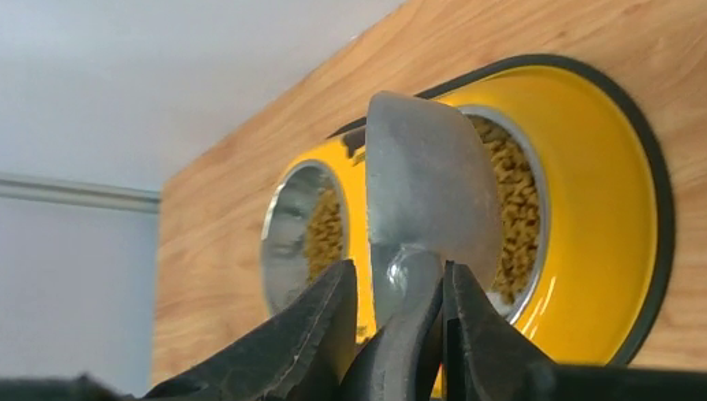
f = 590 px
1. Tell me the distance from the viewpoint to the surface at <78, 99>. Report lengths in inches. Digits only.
25.8
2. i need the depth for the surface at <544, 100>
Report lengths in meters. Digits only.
0.306
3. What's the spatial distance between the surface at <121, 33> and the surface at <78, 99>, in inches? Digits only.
6.4
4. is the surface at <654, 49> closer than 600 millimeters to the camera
Yes.
